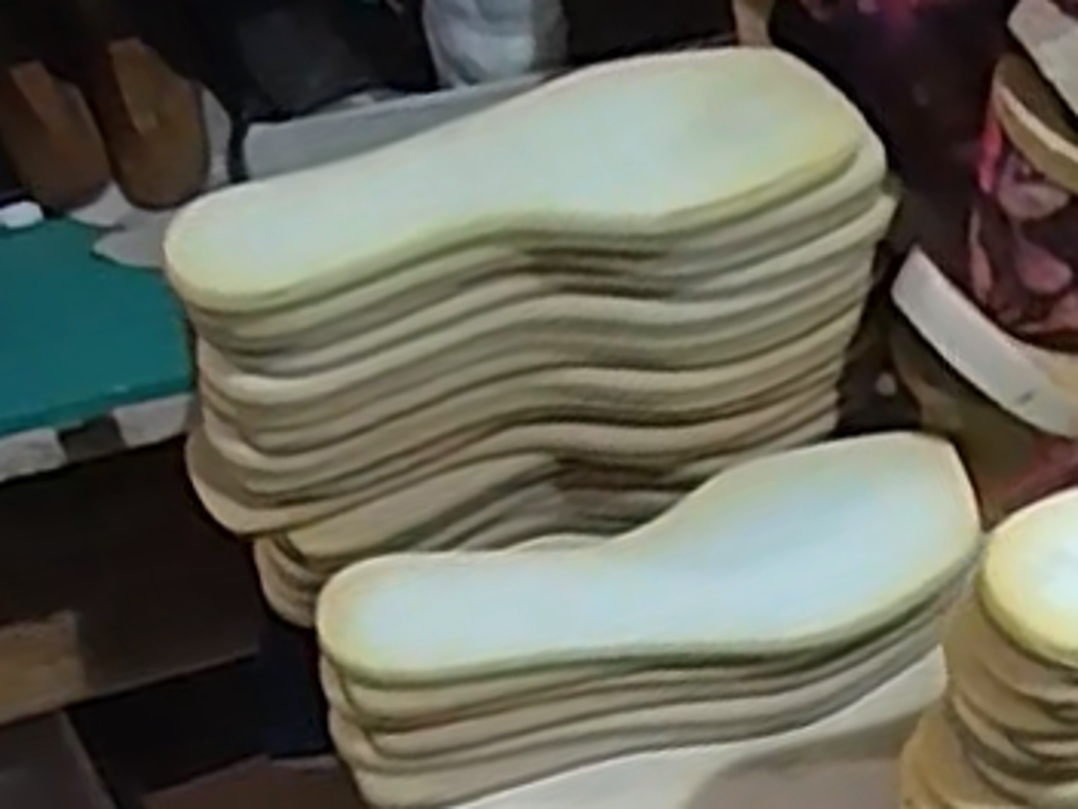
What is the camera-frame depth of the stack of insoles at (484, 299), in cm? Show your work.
Edges: (186, 436), (896, 203)
True size across the line of sight ~ 27.5 cm
Size in the image = sqrt((896 - 186)**2 + (436 - 203)**2) = 747 px
Focal length ~ 1920 px
Distance from the camera = focal length * true size / size in the image = 1920 * 27.5 / 747 = 70.7 cm
